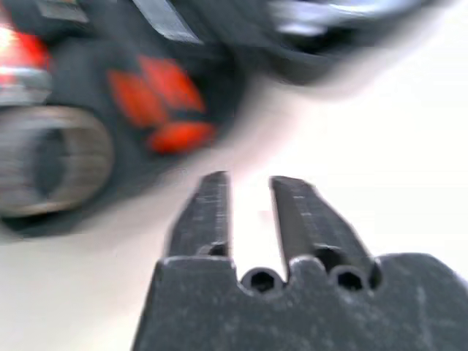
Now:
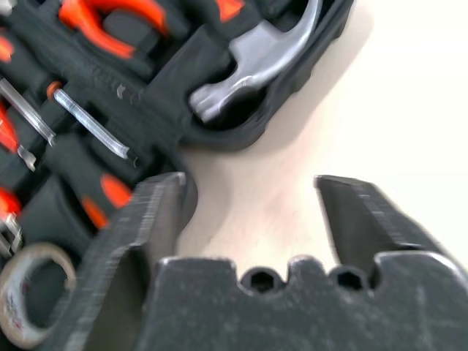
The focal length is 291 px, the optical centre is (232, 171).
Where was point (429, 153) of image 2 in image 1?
[442, 198]
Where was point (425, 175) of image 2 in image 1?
[430, 219]
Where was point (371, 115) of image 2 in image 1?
[400, 138]
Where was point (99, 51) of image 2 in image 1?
out of view
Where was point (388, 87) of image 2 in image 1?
[428, 116]
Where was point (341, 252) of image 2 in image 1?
on the gripper
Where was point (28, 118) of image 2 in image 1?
out of view
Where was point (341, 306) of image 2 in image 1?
on the gripper
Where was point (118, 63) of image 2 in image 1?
out of view
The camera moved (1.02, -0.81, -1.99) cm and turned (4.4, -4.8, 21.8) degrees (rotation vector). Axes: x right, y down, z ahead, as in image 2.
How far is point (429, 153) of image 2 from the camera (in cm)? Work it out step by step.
In image 1: (442, 198)
Lens distortion: small
With the camera's turn undone = (442, 198) rotated by (-4.4, 4.8, -21.8) degrees = (480, 132)
Disparity in x = 480 - 429 = 51 px
Pixels from centre = 480 - 232 = 248 px
Depth = (focal length × move right - pixels from centre × move ahead) / disparity = (291 × 1.02 - 248 × (-1.99)) / 51 = (296.82 - (-493.52)) / 51 = 790.34 / 51 = 15.5 cm
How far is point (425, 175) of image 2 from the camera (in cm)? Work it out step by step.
In image 1: (430, 219)
Lens distortion: small
With the camera's turn undone = (430, 219) rotated by (-4.4, 4.8, -21.8) degrees = (477, 158)
Disparity in x = 477 - 425 = 52 px
Pixels from centre = 477 - 232 = 245 px
Depth = (focal length × move right - pixels from centre × move ahead) / disparity = (291 × 1.02 - 245 × (-1.99)) / 52 = (296.82 - (-487.55)) / 52 = 784.37 / 52 = 15.1 cm
